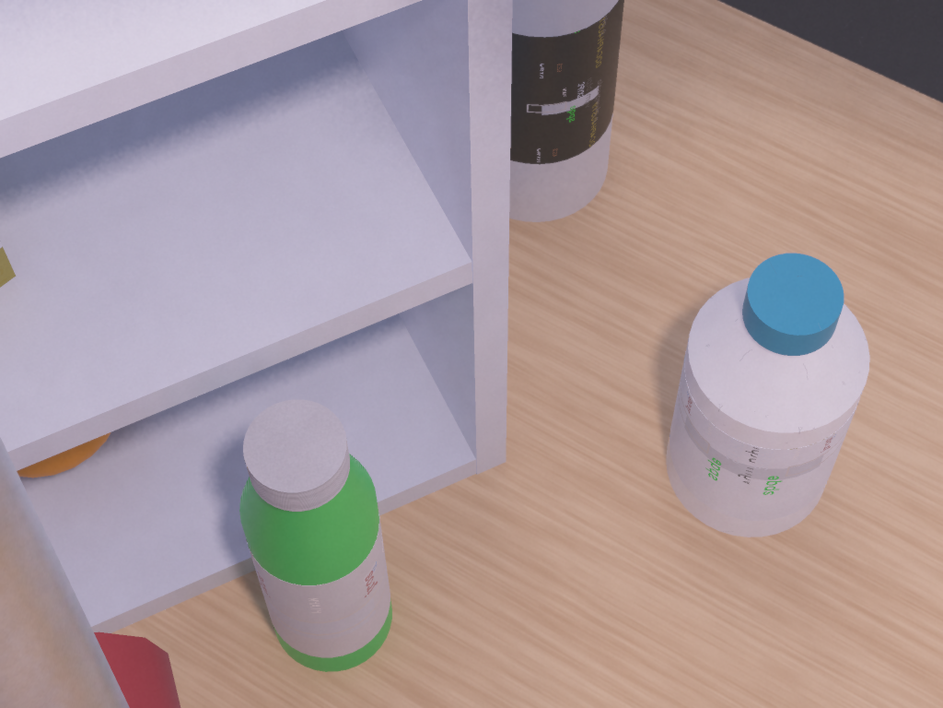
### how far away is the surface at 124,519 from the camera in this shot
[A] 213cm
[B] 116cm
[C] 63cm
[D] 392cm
C

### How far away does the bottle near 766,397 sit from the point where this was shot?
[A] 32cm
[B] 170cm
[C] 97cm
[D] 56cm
D

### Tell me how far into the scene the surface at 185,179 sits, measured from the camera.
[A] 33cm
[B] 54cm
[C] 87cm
B

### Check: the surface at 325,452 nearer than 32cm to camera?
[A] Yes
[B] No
B

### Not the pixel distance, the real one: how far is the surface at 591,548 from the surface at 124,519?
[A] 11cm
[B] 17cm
B

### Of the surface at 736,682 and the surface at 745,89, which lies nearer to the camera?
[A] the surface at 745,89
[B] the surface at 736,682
B

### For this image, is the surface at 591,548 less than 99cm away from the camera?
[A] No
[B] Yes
B

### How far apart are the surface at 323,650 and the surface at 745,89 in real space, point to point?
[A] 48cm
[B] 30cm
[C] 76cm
B

